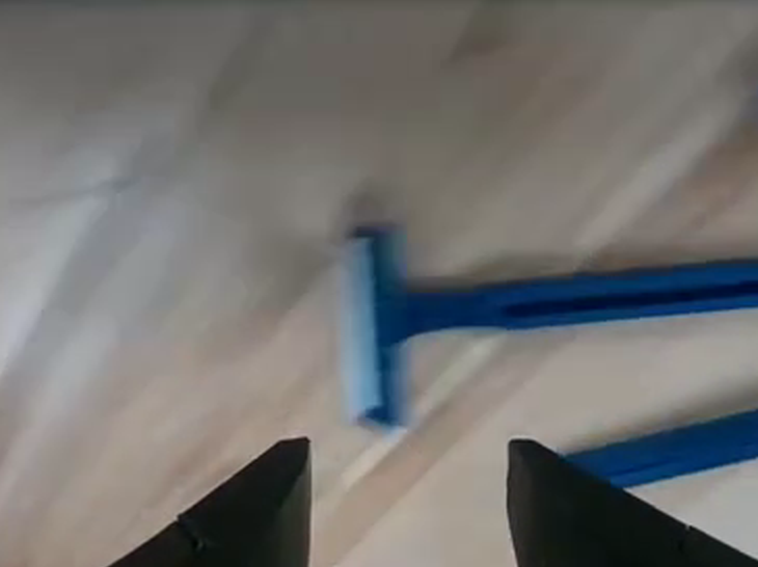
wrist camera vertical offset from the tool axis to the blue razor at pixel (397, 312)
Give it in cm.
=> up by 1.6
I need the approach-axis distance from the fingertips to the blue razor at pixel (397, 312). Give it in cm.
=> 4.0
